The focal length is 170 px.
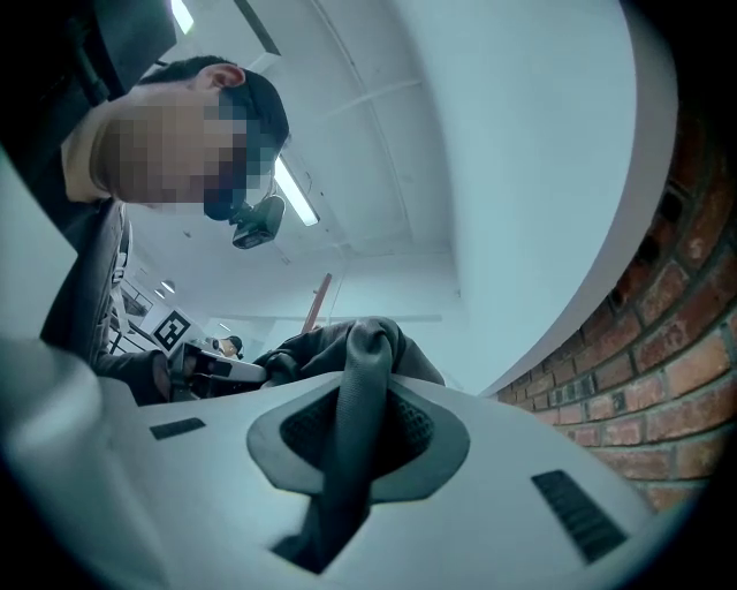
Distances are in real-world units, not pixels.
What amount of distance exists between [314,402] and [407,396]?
0.043 meters

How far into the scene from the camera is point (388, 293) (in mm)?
1770

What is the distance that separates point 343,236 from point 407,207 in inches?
42.63

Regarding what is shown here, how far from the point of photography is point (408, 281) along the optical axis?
1.759m

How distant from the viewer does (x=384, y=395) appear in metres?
0.084

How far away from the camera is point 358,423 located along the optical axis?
77mm

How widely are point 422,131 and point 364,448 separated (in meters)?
2.075

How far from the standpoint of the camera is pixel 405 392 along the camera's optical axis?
78mm

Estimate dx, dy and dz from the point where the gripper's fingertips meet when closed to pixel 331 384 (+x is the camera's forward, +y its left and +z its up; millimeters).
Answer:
(-23, 10, 4)

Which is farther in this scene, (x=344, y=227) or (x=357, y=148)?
(x=344, y=227)

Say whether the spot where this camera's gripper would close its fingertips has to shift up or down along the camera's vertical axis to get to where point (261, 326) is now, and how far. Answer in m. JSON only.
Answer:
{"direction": "down", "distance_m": 0.452}

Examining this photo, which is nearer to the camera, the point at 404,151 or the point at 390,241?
the point at 404,151

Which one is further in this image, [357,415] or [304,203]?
[304,203]

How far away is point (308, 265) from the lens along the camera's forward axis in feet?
8.352

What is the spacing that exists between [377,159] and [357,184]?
39.8cm

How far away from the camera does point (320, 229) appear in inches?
103.94

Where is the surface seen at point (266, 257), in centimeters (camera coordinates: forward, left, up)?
(316.4, 191.1, 64.6)

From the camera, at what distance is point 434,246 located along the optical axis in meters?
1.894

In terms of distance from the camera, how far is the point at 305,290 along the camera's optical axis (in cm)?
225.9

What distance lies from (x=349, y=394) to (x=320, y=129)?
2263 millimetres

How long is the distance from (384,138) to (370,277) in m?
1.488

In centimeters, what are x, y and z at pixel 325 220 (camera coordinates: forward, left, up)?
(248.3, 57.1, 104.3)

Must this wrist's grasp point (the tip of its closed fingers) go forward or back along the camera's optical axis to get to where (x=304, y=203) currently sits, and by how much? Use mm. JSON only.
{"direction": "forward", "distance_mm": 1704}

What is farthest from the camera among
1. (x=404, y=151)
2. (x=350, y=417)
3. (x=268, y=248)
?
(x=268, y=248)

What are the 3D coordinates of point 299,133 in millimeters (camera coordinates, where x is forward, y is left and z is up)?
(1470, 697, 1729)

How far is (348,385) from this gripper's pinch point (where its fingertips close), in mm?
24

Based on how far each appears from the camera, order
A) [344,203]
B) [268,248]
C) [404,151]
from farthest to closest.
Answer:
[268,248] → [344,203] → [404,151]
